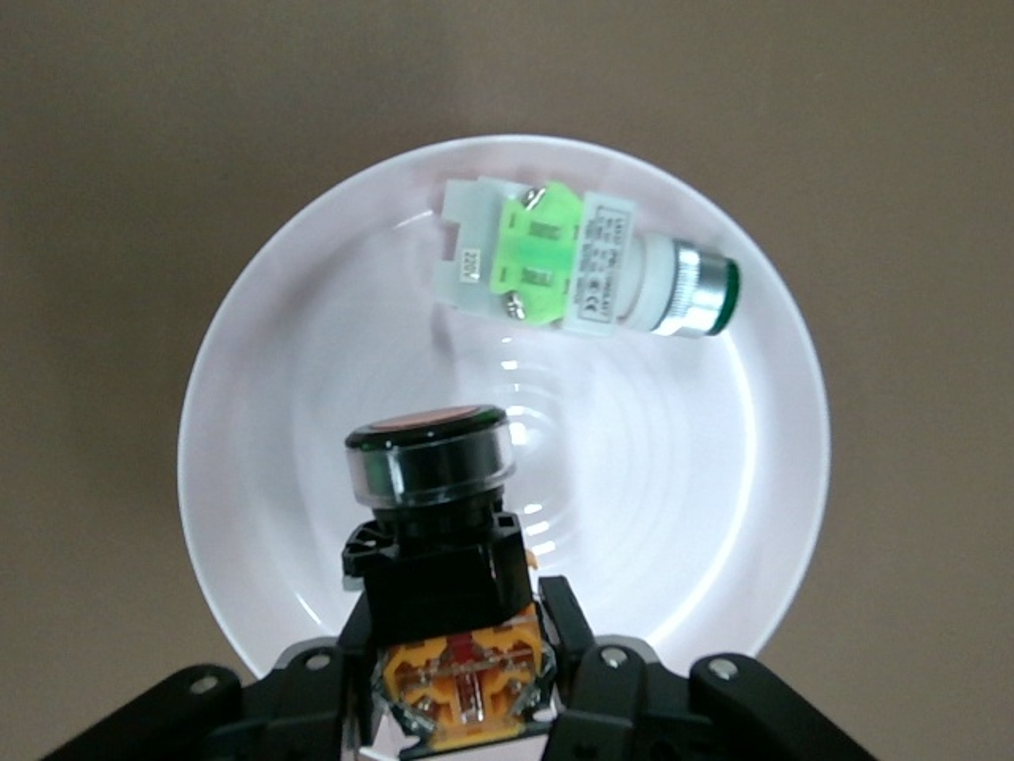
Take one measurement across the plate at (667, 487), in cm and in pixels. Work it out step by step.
Real span ≈ 18.0 cm
Edge pixels: (183, 407), (825, 402)
Apparent span = sqrt((825 - 183)^2 + (407 - 402)^2) = 642 px
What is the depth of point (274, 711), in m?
0.101
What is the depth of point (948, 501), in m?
0.214
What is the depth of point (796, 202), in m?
0.196
